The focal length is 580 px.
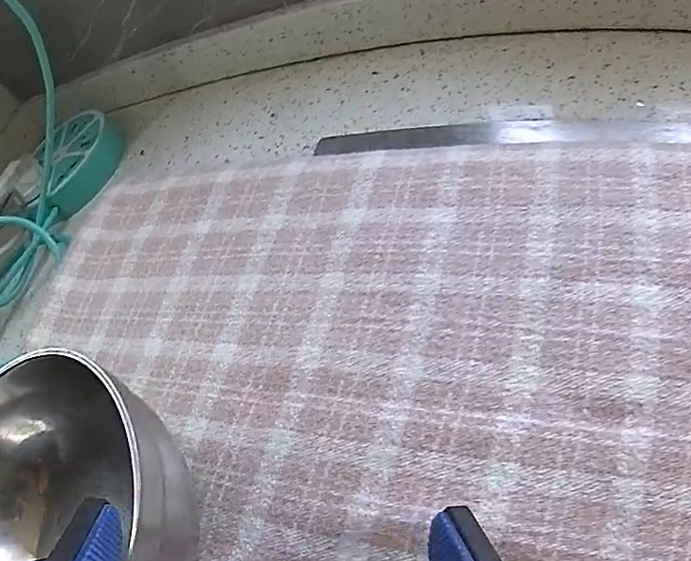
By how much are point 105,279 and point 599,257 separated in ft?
0.927

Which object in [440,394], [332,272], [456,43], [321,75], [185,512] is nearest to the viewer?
[185,512]

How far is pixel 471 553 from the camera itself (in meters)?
0.094

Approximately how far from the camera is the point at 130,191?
38.5 centimetres

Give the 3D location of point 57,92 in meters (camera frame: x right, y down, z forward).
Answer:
(-0.293, -0.208, 0.536)

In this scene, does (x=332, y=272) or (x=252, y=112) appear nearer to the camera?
(x=332, y=272)

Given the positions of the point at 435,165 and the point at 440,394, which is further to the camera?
the point at 435,165

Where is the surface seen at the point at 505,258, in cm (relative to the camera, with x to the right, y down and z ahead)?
(7.0, -1.1, 24.7)

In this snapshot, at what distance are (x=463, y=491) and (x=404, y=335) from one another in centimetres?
7.2

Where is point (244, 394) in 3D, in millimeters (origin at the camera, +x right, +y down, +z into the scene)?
(-46, 52, 260)

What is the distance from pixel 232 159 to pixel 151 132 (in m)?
0.122

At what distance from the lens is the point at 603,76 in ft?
1.070

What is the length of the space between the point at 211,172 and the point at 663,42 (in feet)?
1.039

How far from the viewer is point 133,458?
0.580 ft

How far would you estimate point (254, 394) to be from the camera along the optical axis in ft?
0.847

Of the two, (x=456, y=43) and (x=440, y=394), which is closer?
(x=440, y=394)

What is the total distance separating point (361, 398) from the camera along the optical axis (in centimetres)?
23.6

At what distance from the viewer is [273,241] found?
1.001 feet

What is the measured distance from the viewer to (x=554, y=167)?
0.870 feet

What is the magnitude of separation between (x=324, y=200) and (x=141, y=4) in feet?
0.918

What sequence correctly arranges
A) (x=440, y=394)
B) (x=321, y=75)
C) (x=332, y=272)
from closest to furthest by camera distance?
1. (x=440, y=394)
2. (x=332, y=272)
3. (x=321, y=75)

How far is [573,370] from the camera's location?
0.209m

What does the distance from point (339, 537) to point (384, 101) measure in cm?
28.5
